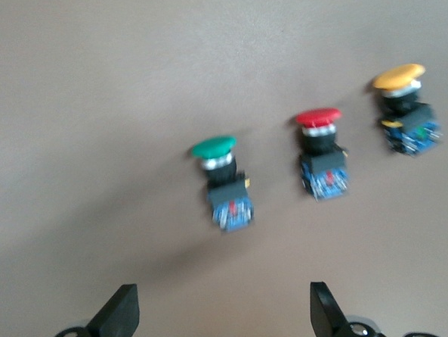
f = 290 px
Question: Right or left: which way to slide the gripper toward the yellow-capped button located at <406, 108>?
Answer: right

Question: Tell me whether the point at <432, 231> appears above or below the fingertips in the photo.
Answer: above

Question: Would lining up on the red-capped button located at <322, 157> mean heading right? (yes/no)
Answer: yes

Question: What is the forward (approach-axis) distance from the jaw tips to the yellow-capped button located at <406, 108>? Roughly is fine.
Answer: 11 cm

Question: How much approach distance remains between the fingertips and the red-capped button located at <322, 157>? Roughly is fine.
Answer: 10 cm

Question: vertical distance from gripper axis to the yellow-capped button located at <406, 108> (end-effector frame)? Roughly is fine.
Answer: up 11 cm

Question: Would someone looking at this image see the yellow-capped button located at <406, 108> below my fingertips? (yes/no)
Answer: no

